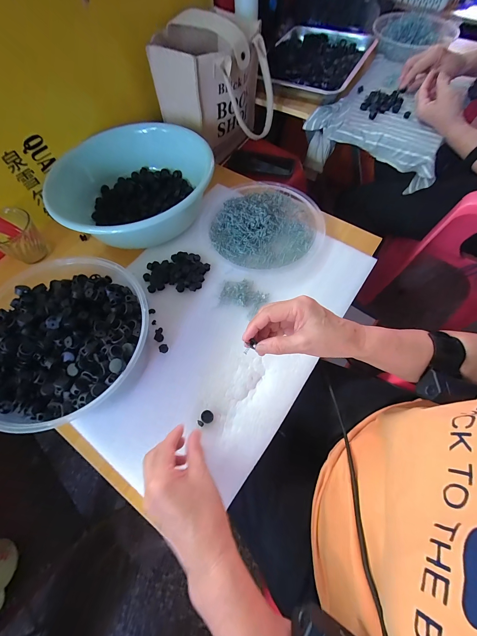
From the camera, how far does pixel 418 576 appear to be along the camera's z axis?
191 mm

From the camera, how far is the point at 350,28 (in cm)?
68.9

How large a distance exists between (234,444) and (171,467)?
0.117 meters

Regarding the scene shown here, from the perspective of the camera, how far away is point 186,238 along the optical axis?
1.711ft

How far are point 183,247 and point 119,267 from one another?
0.149m

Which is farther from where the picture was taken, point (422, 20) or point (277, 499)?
point (422, 20)

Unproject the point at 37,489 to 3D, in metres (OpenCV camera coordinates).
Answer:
(-0.417, 0.358, 0.544)

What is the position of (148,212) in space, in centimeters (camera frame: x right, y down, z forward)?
(-19.0, -22.5, 55.4)

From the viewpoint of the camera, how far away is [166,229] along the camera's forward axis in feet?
1.580

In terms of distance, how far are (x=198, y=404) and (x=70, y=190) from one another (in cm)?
49.3

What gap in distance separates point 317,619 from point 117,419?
31.4cm

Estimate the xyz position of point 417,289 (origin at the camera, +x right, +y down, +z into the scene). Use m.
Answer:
(0.675, -0.106, 0.984)

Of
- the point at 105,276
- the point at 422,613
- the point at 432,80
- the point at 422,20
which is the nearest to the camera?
the point at 422,613

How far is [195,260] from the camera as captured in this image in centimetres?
50.0

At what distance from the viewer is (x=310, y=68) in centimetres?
69.9

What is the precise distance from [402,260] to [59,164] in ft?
2.953

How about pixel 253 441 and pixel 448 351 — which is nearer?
pixel 448 351

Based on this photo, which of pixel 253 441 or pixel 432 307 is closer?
pixel 253 441

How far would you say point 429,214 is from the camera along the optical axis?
674mm

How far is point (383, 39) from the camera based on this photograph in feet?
2.208

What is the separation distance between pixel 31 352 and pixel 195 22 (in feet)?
2.269

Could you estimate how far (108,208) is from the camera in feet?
1.833

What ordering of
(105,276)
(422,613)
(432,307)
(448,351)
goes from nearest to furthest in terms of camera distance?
(422,613), (448,351), (105,276), (432,307)
